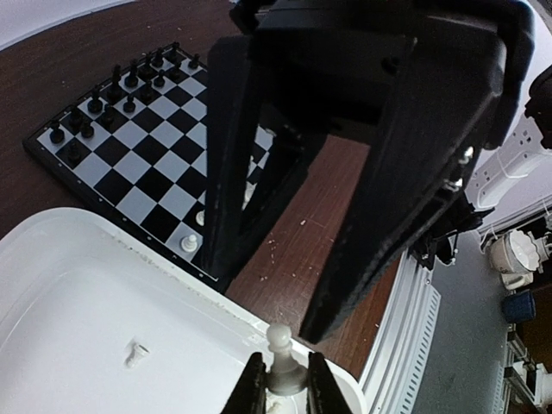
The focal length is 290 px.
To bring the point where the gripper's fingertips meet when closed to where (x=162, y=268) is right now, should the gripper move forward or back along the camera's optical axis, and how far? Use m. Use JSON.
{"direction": "forward", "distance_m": 0.105}

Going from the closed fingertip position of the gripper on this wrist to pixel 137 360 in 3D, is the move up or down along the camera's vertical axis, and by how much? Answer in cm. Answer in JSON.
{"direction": "down", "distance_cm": 7.9}

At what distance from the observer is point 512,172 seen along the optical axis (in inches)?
12.45

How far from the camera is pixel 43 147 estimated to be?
23.2 centimetres

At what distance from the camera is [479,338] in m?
0.512

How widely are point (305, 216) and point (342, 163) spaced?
149mm

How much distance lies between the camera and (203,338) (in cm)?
26.0

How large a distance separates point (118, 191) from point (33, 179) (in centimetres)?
10.5

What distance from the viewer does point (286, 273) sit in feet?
1.134

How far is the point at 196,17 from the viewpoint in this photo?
1.550 feet

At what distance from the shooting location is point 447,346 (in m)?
0.444

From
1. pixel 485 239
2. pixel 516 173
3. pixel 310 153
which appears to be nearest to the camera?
pixel 310 153

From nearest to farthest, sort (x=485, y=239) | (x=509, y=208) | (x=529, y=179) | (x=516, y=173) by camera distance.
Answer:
(x=516, y=173), (x=529, y=179), (x=509, y=208), (x=485, y=239)

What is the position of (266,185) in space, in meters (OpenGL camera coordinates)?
(-0.007, 0.011, -0.114)

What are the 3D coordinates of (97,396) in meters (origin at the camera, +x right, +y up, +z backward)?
(-0.166, -0.161, -0.187)

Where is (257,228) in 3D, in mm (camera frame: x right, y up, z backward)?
(-10, -5, -109)

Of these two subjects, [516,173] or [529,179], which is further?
[529,179]

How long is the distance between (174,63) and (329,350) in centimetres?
45.0

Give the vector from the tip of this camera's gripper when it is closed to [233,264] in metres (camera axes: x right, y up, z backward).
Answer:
(-0.019, 0.035, -0.010)

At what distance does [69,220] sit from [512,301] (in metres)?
0.929

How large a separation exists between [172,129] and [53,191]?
6.28 inches

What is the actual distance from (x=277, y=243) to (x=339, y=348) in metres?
0.156

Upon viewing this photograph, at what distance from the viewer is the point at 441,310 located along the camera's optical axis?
0.473 meters

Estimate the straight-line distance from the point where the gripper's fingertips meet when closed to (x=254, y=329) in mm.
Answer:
134

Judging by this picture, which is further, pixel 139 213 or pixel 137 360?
pixel 139 213

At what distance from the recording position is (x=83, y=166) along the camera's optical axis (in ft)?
0.825

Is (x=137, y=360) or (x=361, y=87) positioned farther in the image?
(x=137, y=360)
